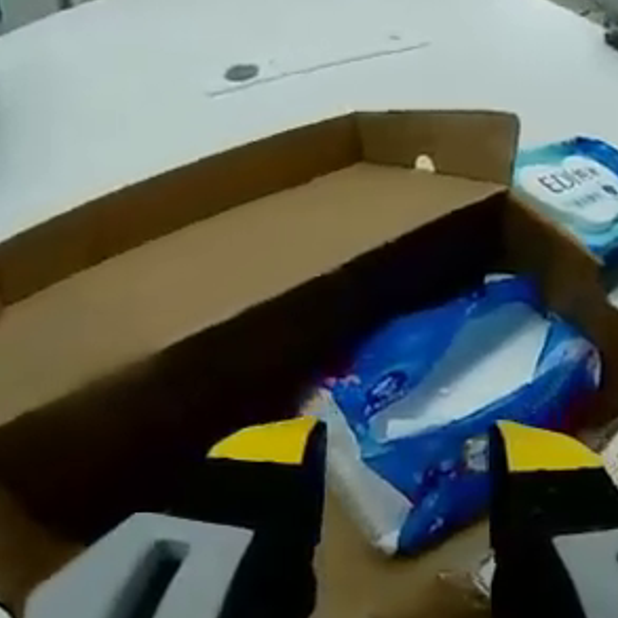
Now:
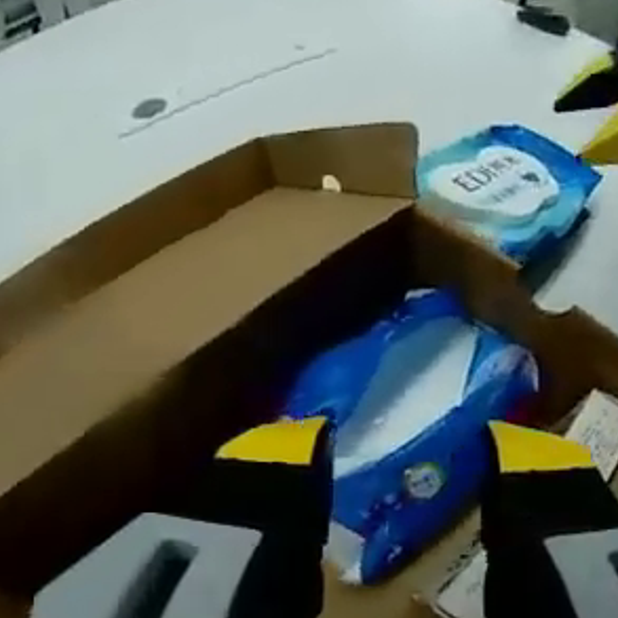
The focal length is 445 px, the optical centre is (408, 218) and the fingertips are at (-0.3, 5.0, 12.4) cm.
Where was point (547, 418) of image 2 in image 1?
[603, 414]
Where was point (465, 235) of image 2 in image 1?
[553, 227]
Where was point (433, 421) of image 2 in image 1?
[502, 396]
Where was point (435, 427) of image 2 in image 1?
[503, 401]
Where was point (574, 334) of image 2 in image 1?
out of view
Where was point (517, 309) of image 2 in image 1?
[590, 305]
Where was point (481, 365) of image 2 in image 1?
[552, 351]
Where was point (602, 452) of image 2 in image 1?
out of view
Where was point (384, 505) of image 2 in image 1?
[439, 471]
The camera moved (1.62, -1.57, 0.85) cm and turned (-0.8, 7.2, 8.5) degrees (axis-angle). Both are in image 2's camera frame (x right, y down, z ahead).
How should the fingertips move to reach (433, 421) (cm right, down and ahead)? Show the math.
Same point in image 1: (502, 396)
Lens distortion: too large to triangulate
Depth by eye ≈ 16.7 cm
Right of the camera ≈ 1.0 cm
Down from the camera ≈ 8.2 cm
Offset = (right, down, depth) − fingertips = (1.0, 8.2, 16.7) − (-0.3, 5.0, 12.4) = (1.3, 3.2, 4.3) cm
Would closing now pinch that exact spot? no
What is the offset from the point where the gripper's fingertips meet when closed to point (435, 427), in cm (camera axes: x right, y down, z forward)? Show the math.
Same point in image 1: (503, 401)
Lens distortion: too large to triangulate
Depth by eye ≈ 16.4 cm
Right of the camera ≈ 1.1 cm
Down from the camera ≈ 8.3 cm
Offset = (right, down, depth) − fingertips = (1.1, 8.3, 16.4) − (-0.3, 5.0, 12.4) = (1.4, 3.3, 4.0) cm
Would closing now pinch that exact spot? no
